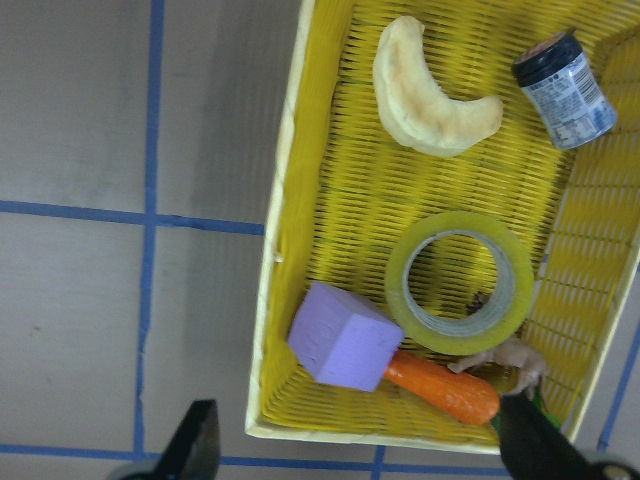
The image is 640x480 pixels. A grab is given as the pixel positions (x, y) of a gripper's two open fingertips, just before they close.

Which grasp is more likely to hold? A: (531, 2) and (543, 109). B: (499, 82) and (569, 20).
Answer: B

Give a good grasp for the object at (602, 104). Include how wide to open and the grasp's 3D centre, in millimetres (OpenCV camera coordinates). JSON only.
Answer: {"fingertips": [[511, 120], [606, 82]], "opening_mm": 81, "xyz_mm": [191, -113, 371]}

